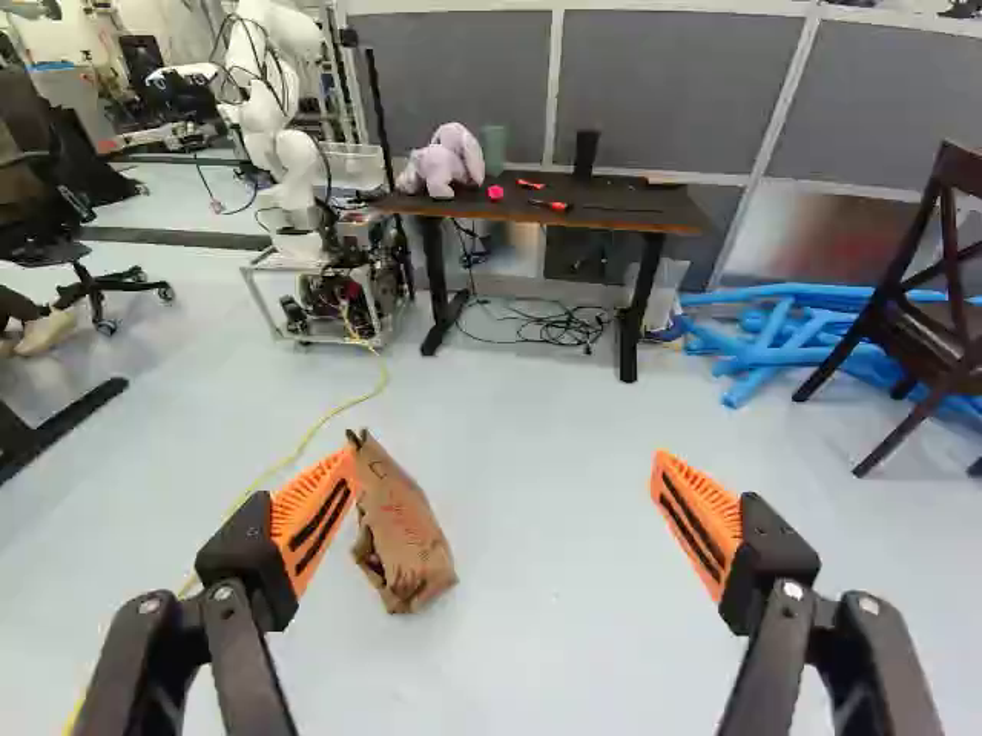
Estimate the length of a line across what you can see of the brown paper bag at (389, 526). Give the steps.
True size ≈ 38.1 cm
Endpoints: (352, 448), (426, 602)
Apparent size = √((426 − 352)² + (602 − 448)²) = 171 px
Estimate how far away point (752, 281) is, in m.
1.780
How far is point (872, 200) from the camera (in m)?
1.483
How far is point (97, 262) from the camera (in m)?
2.355
